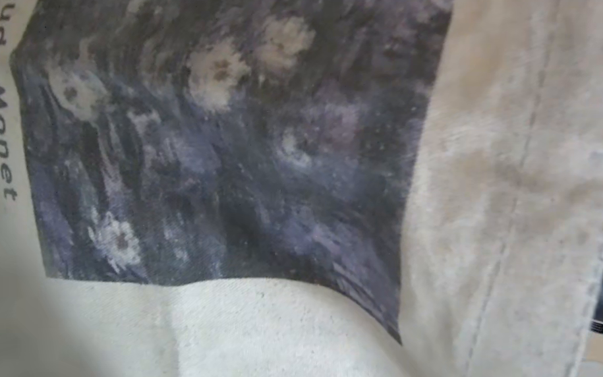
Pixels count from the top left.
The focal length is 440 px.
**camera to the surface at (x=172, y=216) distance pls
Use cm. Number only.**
18.0

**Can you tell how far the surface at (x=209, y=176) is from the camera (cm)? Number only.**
16.6

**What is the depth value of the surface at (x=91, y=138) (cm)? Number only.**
18.5

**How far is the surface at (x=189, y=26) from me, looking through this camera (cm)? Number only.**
16.4

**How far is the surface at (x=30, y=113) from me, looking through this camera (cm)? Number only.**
18.7

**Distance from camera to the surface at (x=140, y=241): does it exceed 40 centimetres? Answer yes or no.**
no

